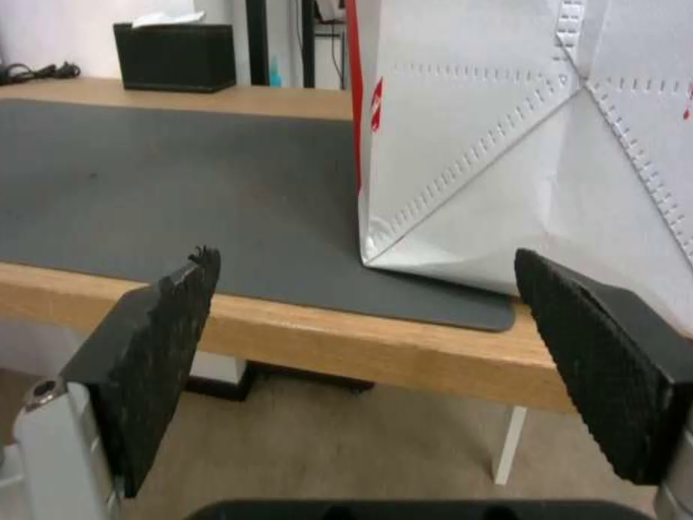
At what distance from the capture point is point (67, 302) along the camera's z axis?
270 millimetres

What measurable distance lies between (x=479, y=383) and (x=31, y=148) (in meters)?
0.56

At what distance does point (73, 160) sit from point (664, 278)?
22.20 inches

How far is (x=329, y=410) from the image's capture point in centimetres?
121.0

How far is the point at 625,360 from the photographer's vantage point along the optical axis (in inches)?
3.29

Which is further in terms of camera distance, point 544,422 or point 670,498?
point 544,422

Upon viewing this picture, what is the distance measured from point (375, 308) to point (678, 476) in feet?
0.60

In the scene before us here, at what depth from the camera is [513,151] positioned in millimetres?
219

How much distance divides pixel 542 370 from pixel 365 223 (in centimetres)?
13.8

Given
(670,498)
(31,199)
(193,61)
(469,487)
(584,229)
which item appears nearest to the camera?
(670,498)

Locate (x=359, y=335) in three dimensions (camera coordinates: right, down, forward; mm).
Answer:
(8, 37, 239)

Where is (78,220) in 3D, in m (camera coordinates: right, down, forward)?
(-0.243, -0.026, 0.327)

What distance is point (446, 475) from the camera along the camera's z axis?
106.2 cm

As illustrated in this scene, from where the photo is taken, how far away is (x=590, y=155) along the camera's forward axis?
20.6 centimetres

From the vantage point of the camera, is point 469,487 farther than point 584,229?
Yes

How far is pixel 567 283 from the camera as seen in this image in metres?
0.10

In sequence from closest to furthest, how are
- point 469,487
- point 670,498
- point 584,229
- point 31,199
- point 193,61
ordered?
point 670,498, point 584,229, point 31,199, point 193,61, point 469,487

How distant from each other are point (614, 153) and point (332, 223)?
210mm

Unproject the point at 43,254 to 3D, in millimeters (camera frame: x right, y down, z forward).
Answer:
(-241, -3, 287)

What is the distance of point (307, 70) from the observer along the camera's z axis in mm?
1481

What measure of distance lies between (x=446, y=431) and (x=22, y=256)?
1.13 meters

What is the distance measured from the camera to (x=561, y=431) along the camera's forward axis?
1.18m

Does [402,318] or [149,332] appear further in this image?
[402,318]
